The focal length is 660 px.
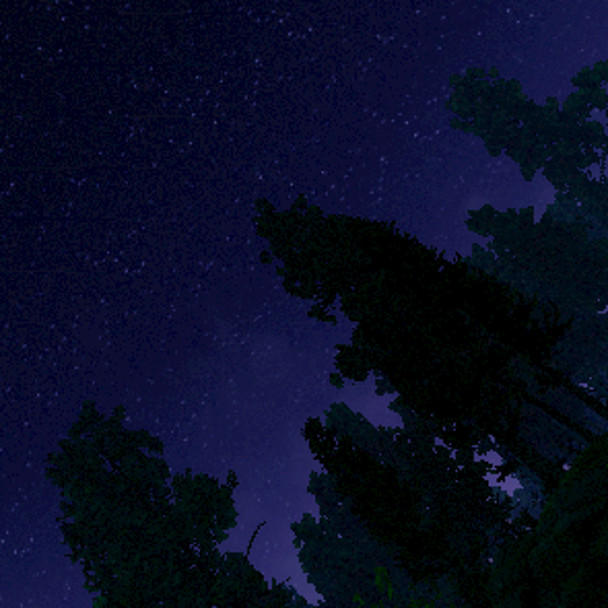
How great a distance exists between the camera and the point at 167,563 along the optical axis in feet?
261

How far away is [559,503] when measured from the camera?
96.0 ft

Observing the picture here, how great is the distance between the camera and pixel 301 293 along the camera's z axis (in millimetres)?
65343

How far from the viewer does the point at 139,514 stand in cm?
7620
